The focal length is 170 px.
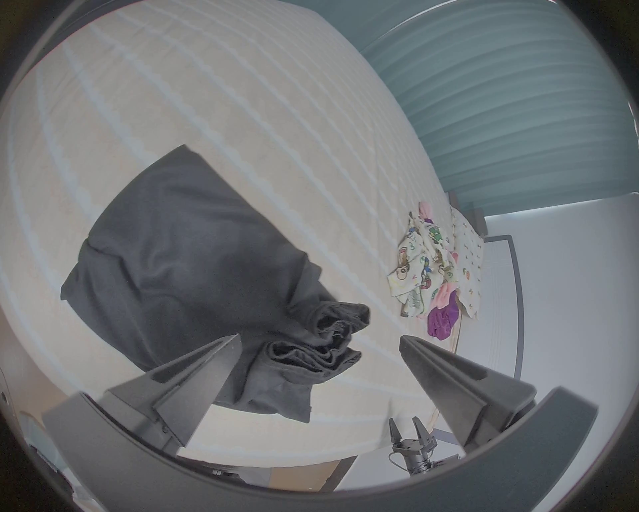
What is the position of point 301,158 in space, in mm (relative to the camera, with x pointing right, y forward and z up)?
(-26, 241, 148)

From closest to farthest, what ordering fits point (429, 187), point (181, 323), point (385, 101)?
point (181, 323) → point (385, 101) → point (429, 187)

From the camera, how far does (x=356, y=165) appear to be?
330 mm

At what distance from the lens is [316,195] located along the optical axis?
251 mm

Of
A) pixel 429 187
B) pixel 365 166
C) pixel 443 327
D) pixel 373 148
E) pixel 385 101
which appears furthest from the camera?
pixel 429 187

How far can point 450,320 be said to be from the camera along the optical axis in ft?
1.68

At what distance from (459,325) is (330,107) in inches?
51.14

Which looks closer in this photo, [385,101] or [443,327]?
[443,327]

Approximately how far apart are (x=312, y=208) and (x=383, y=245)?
0.19 metres

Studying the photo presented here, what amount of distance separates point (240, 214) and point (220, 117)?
147 millimetres

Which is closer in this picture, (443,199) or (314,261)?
(314,261)

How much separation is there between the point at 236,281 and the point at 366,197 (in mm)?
295

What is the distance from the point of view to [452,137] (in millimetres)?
944

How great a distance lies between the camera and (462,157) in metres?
1.01

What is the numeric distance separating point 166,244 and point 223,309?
7.5cm

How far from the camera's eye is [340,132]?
31.1 centimetres

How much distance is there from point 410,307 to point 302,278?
312 millimetres

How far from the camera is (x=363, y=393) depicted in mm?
282

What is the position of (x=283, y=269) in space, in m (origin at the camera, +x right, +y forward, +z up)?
(-0.038, 0.184, -0.014)

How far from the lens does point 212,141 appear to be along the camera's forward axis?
160 millimetres

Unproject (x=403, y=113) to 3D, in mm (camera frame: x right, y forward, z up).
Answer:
(464, 722, 789)

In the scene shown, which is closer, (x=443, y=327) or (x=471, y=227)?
(x=443, y=327)

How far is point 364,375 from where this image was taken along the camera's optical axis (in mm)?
286
